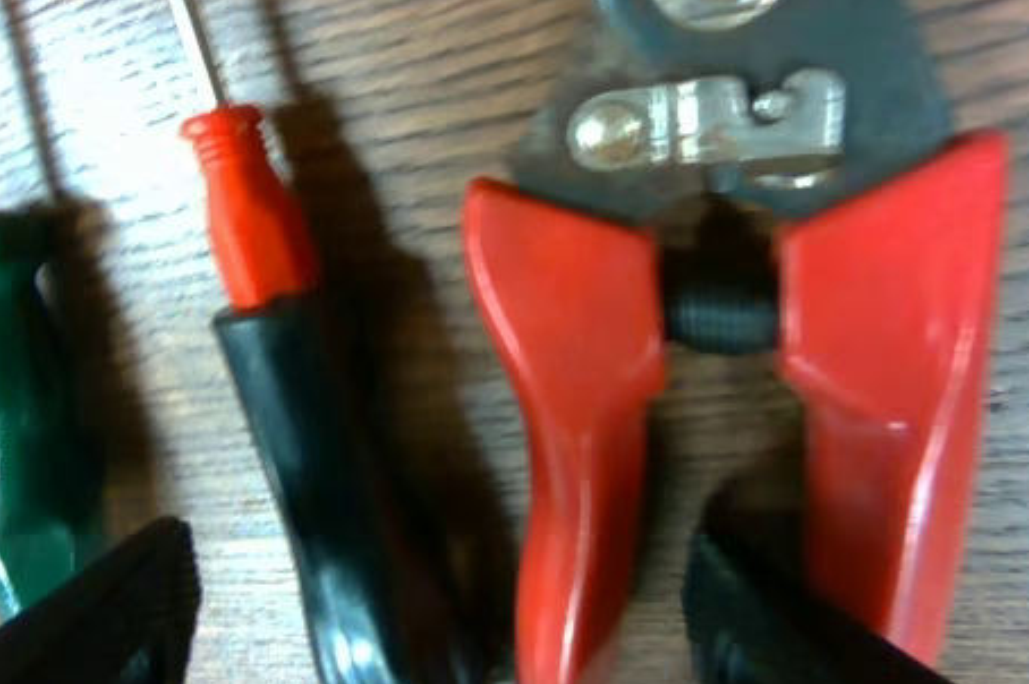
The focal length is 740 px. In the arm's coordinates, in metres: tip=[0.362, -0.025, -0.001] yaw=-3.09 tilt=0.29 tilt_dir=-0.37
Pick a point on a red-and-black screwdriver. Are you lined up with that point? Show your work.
Red-and-black screwdriver: pixel (298, 356)
Where the gripper would land: (438, 556)
Error right in the picture ≈ -0.016 m
Error up in the picture ≈ 0.028 m
Picture right, in the arm's axes = (cos(yaw), sin(yaw)) = (cos(-3.09), sin(-3.09)) = (-0.999, -0.052)
Picture up, in the arm's axes = (-sin(yaw), cos(yaw)) = (0.052, -0.999)
Move = error right × picture right + error up × picture up = -0.016 × (-0.999, -0.052) + 0.028 × (0.052, -0.999) = (0.017, -0.027) m
New position = tip + move = (0.362, -0.025) + (0.017, -0.027) = (0.379, -0.052) m
Distance to move = √(0.017² + (-0.027)²) = 0.032 m
Lined up (within 0.02 m)? 0.032 ≥ 0.02, so no
